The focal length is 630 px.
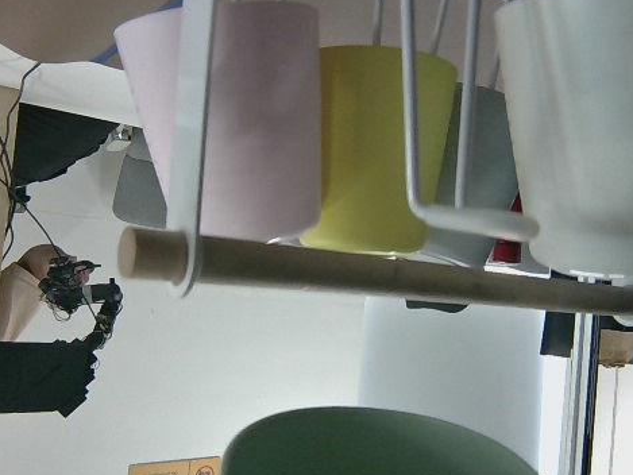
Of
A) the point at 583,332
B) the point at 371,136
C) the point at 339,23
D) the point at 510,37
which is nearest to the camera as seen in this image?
the point at 510,37

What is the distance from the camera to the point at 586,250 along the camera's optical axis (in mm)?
183

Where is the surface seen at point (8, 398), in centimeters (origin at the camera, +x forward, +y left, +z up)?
(106.6, 52.3, -27.4)

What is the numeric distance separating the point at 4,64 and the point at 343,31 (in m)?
0.701

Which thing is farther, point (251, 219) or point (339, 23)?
point (339, 23)

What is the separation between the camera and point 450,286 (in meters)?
0.212

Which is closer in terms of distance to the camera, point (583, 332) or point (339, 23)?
point (339, 23)

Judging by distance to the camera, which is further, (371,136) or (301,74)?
(371,136)

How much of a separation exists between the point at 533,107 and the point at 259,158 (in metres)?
0.090

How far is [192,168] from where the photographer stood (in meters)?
0.159

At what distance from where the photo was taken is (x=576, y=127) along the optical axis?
0.177 meters

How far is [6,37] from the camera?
1.637 feet

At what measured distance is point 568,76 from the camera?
0.176 metres

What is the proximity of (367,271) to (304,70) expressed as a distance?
7.9 cm

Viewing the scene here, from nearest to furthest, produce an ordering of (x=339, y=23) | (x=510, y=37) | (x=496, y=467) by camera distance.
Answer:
1. (x=496, y=467)
2. (x=510, y=37)
3. (x=339, y=23)

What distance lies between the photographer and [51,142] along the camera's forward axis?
1.348m

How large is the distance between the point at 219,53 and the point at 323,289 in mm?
85

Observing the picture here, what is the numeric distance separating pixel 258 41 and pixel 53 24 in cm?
32.5

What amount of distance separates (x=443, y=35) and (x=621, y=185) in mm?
280

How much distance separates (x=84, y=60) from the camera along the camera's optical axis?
1.773 feet

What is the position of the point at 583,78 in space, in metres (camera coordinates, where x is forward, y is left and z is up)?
(0.173, -0.074, 0.044)

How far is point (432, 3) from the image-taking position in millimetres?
379

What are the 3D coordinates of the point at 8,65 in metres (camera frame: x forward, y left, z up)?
(0.940, 0.458, 0.256)
